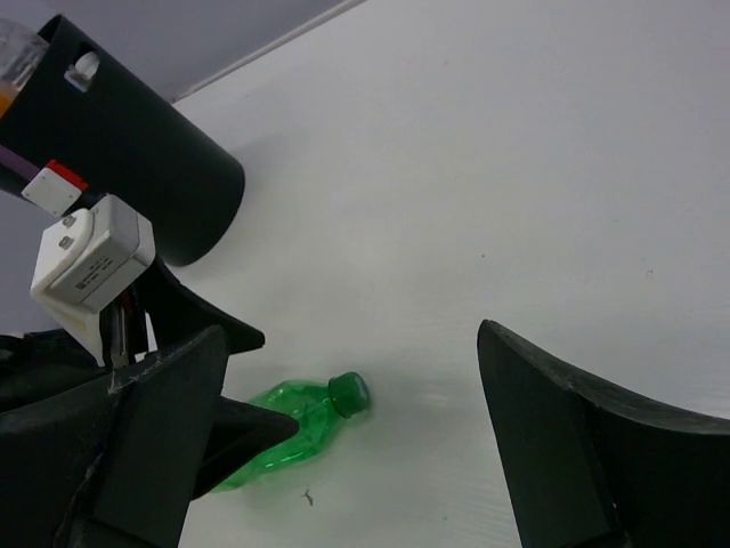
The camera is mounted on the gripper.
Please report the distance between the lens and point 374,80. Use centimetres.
Depth: 52.8 cm.

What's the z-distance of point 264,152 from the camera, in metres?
0.605 m.

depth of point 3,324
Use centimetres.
Around 68.9 cm.

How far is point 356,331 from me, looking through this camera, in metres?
Approximately 0.390 m.

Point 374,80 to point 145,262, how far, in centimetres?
Best guess: 41.3 cm.

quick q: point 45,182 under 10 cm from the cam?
no

